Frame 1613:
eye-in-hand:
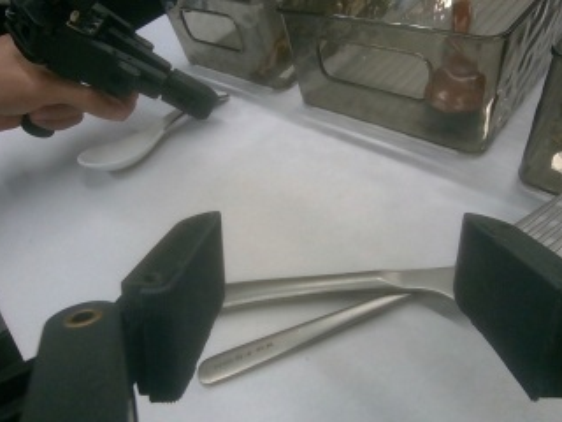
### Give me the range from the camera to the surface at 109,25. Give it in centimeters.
29.1

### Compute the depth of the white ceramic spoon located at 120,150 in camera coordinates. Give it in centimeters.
31.5

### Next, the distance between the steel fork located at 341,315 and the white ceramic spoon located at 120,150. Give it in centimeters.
22.9

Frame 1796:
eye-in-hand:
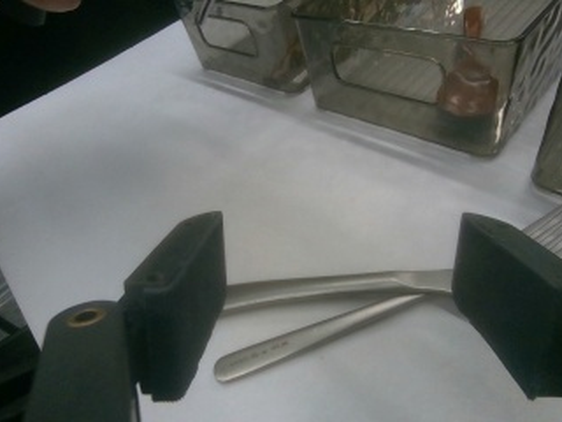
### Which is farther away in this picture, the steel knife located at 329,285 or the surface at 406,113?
surface at 406,113

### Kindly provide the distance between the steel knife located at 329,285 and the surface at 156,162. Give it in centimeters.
19.4

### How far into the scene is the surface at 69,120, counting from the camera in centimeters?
42.0

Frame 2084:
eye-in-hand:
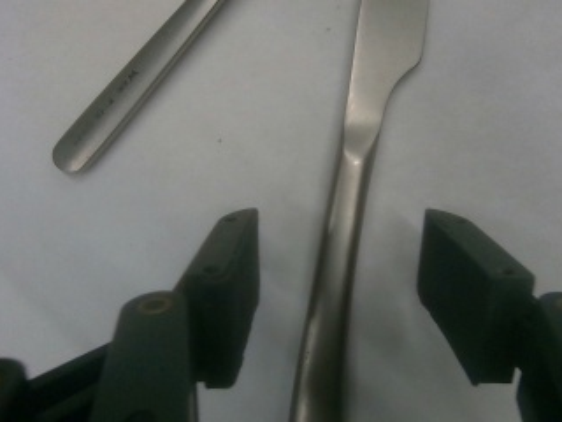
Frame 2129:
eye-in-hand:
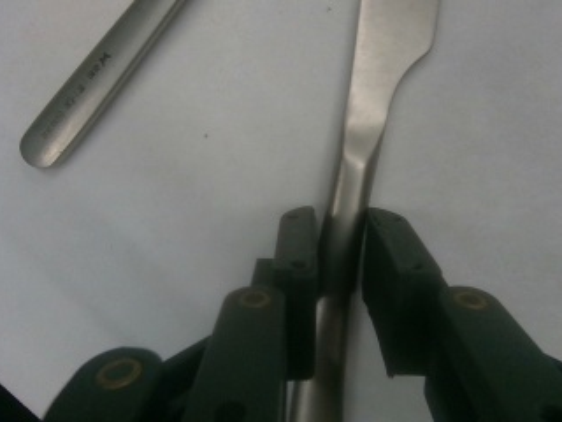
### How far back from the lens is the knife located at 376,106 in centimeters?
10.4

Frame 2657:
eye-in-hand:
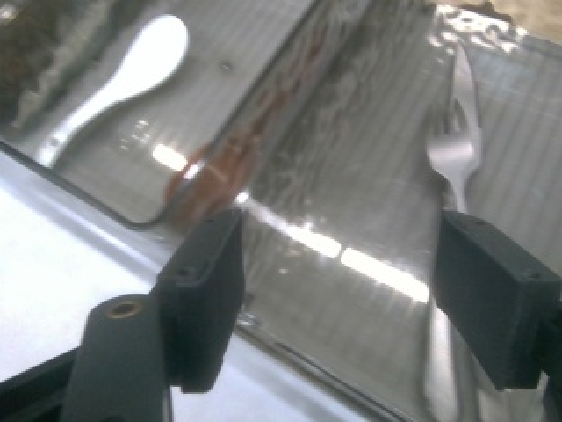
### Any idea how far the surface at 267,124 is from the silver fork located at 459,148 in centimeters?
11.5

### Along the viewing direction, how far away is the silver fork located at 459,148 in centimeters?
22.0

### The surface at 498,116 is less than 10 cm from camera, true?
No.

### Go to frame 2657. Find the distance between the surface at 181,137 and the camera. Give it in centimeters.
25.9

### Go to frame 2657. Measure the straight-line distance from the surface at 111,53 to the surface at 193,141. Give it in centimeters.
10.3

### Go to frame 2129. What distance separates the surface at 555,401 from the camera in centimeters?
4.3

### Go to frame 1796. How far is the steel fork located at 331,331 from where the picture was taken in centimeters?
18.4

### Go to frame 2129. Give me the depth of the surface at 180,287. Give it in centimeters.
11.5

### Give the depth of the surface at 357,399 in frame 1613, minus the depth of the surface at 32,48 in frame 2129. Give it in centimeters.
4.7

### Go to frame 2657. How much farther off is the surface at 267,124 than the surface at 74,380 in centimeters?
14.3

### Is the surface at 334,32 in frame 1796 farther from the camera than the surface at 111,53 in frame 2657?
No.

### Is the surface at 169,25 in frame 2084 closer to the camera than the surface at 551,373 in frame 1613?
No.

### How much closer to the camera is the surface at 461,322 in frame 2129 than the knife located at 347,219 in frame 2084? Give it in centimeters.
5.8

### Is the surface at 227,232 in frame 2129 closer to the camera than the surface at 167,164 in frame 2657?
Yes.

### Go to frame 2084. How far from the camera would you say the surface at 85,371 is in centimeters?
6.3

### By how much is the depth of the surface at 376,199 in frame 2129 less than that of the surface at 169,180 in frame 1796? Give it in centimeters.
19.9

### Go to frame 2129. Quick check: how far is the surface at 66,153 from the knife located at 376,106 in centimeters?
8.9

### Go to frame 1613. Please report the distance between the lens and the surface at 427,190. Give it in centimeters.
22.2

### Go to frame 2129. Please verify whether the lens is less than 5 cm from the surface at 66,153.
No.

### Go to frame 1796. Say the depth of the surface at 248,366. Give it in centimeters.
18.3

